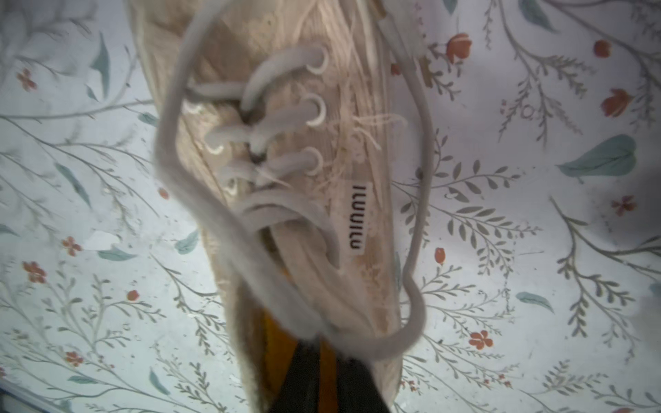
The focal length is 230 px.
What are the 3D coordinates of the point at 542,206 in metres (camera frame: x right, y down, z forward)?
(0.117, 0.002, 0.125)

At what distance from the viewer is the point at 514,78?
0.11 m

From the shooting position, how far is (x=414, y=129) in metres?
0.12

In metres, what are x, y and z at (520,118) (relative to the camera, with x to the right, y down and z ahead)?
(0.097, -0.039, 0.116)

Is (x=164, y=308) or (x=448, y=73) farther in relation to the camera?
(x=164, y=308)

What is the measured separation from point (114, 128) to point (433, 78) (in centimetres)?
18.8

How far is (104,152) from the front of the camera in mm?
148

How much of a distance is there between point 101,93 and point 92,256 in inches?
4.29

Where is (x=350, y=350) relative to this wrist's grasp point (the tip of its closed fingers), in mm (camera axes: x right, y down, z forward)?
(7, -7, -23)

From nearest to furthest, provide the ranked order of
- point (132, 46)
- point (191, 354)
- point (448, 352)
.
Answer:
point (132, 46), point (448, 352), point (191, 354)

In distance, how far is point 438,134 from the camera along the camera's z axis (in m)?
0.12

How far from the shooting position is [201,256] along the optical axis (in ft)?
0.52

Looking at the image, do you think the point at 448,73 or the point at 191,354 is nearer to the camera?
the point at 448,73

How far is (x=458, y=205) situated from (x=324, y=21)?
0.11m

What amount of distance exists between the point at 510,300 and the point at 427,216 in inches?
2.84

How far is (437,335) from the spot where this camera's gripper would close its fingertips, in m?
0.10

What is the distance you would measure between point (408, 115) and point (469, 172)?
44mm

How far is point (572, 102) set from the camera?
0.368ft

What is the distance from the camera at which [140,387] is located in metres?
0.20

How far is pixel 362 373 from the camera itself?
6.6 cm

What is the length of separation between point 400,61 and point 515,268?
12.7 cm

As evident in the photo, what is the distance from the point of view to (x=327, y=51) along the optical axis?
80 mm

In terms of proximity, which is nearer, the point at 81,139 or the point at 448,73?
the point at 448,73

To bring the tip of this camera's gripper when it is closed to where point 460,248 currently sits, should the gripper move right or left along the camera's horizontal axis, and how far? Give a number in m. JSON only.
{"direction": "right", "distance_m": 0.078}

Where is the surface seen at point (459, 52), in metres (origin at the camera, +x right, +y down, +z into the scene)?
(0.064, -0.068, 0.112)

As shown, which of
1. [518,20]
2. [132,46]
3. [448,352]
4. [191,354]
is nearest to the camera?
[518,20]

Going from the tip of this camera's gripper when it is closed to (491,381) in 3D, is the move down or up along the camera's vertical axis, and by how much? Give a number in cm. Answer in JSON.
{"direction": "down", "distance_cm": 6.3}
